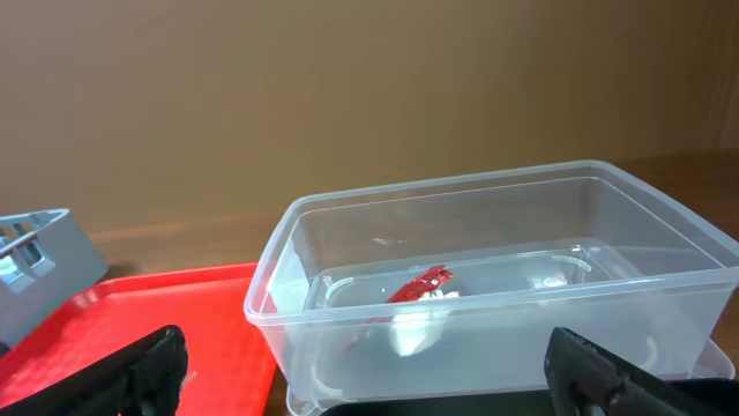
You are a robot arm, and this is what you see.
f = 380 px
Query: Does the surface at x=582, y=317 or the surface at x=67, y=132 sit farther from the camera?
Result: surface at x=67, y=132
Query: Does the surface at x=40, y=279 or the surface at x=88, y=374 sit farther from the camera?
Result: surface at x=40, y=279
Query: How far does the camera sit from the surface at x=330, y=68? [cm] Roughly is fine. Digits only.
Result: 54
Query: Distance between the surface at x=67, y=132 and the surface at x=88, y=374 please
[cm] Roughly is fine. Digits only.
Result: 71
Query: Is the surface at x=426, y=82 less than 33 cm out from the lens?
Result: No
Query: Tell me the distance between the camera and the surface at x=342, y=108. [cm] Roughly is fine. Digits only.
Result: 57
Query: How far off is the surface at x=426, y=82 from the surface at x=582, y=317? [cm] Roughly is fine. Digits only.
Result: 41
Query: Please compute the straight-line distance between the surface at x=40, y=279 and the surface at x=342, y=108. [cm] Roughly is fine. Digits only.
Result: 44
